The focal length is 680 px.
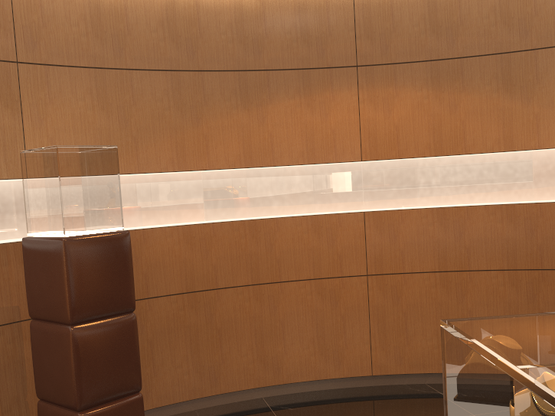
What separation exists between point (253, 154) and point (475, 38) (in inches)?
75.6

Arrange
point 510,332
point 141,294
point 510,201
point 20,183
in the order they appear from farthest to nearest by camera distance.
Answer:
point 510,201, point 141,294, point 20,183, point 510,332

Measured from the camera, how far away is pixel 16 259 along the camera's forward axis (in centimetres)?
432

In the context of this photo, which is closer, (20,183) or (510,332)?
(510,332)

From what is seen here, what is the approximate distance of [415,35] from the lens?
539cm

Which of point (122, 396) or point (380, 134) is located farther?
point (380, 134)

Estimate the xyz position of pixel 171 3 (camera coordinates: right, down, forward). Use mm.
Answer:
(-778, -1503, 5052)

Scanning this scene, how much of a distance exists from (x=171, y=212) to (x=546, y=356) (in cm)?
361

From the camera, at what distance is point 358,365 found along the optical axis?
5503 millimetres

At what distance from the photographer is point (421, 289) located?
215 inches

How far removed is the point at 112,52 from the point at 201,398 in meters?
2.68

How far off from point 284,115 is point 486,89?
1564 mm

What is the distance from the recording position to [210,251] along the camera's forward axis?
5.19 meters

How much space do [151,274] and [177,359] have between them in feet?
2.25

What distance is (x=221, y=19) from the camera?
521 cm

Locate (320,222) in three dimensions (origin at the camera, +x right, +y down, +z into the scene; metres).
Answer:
(0.34, 0.12, 5.44)

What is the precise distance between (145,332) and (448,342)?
3.14 metres

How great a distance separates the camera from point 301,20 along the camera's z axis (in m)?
5.37

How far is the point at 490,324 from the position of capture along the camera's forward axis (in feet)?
7.25

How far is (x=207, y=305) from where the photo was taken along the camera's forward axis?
5.19 metres

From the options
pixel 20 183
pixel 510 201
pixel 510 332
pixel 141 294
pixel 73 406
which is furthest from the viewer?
pixel 510 201

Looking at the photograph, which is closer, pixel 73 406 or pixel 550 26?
pixel 73 406

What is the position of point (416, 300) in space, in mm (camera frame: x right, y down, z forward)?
(1118, 746, 5479)
